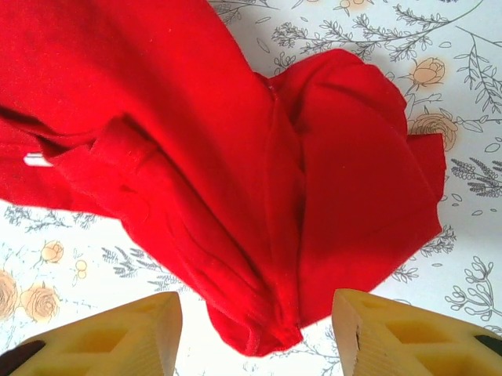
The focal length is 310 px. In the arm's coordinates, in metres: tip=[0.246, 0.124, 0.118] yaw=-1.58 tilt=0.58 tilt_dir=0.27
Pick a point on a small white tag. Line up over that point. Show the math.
Small white tag: pixel (34, 160)
Going straight down, the gripper lands at: (278, 271)
Error right in the image: about -0.168 m
Error up in the image: about 0.069 m
Image right, in the arm's axes = (cos(yaw), sin(yaw)) = (cos(-1.58), sin(-1.58)) = (-0.009, -1.000)
Image up, in the arm's axes = (-sin(yaw), cos(yaw)) = (1.000, -0.009)
Move = error right * image right + error up * image up = -0.168 * (-0.009, -1.000) + 0.069 * (1.000, -0.009) = (0.071, 0.167) m
Goal = tip + move = (0.246, 0.124) + (0.071, 0.167) = (0.317, 0.291) m
Length of the move = sqrt(0.071^2 + 0.167^2) = 0.181 m
Lined up before moving (within 0.02 m)? 0.181 >= 0.02, so no
